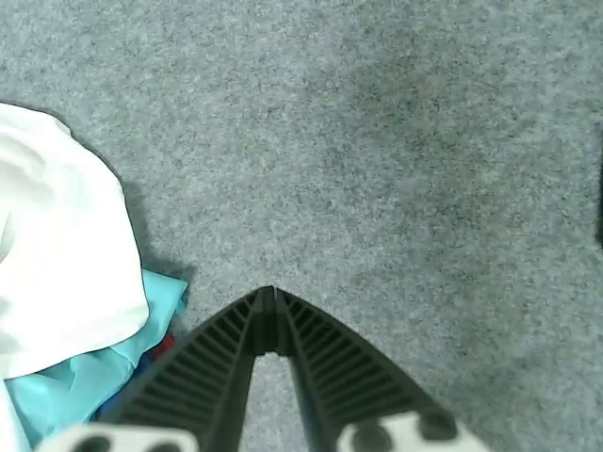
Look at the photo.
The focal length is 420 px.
Q: What's the depth to the surface at column 99, row 223? Reply in plain English.
A: The camera is 10.6 inches from the surface at column 99, row 223.
Q: Is the surface at column 504, row 241 more distant from the camera than 20 inches? Return a boolean.
A: False
Q: In the actual world, the white shirt @ column 57, row 255 is how far from the surface at column 504, row 241? Reply in plain English.
A: About 10.9 inches.
Q: depth of the surface at column 132, row 324
Reply in plain English.
A: Estimated at 10.0 inches.
Q: Say the depth of the surface at column 446, row 204. Reply in plain English.
A: Its depth is about 10.5 inches.
Q: What's the distance to the surface at column 153, row 100 from the camera position? Reply in plain English.
A: Around 11.3 inches.
Q: Distance, the surface at column 153, row 100 to the surface at column 99, row 223? Reply in plain English.
A: roughly 3.5 inches
Q: the depth at the white shirt @ column 57, row 255? Reply in plain English.
A: Around 10.3 inches.
